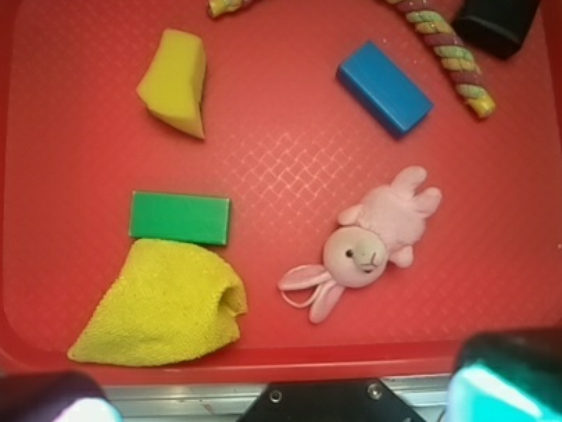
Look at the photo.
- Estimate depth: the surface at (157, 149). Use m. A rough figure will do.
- approx. 0.31 meters
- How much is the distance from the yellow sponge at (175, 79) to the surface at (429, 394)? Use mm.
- approx. 252 millimeters
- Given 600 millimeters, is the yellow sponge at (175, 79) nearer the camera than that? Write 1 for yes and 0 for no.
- 1
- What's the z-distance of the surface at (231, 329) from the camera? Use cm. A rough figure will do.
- approx. 27 centimeters
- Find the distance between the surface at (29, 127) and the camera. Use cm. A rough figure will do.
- approx. 31 centimeters
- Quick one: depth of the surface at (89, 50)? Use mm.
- approx. 319 millimeters
